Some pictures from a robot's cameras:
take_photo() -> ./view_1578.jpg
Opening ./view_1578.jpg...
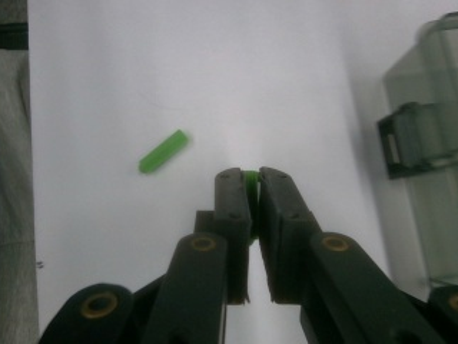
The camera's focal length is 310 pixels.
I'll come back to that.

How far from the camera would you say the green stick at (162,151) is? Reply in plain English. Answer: 13.7 centimetres from the camera.
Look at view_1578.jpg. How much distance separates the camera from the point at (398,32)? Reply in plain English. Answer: Maybe 15.3 centimetres.
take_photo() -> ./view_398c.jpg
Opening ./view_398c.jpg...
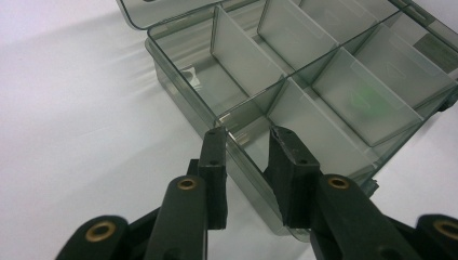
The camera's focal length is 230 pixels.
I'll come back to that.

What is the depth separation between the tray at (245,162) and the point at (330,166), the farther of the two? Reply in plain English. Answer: Close to 3.7 centimetres.
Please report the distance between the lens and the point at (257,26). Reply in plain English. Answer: Close to 18.8 centimetres.
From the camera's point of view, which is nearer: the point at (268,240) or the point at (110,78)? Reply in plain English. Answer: Pretty sure it's the point at (268,240).
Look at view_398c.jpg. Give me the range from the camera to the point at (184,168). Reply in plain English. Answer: Estimated at 13.6 centimetres.
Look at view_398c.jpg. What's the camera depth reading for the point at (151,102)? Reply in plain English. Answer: The camera is 15.3 centimetres from the point at (151,102).
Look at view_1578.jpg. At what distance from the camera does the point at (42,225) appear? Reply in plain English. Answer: 13.5 centimetres.
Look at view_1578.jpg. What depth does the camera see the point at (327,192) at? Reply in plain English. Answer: Roughly 14.0 centimetres from the viewpoint.
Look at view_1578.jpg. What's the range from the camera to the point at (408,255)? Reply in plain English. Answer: 13.7 centimetres from the camera.
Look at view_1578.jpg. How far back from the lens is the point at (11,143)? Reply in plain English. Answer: Its depth is about 20.9 centimetres.
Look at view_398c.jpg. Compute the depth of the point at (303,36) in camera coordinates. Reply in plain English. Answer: Looks like 16.1 centimetres.
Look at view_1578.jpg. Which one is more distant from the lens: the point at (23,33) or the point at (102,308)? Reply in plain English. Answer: That would be the point at (23,33).
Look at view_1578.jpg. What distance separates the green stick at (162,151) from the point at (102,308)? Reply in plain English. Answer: Estimated: 9.0 centimetres.
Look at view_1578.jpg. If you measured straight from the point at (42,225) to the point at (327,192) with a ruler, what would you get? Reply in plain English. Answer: 12.8 centimetres or so.
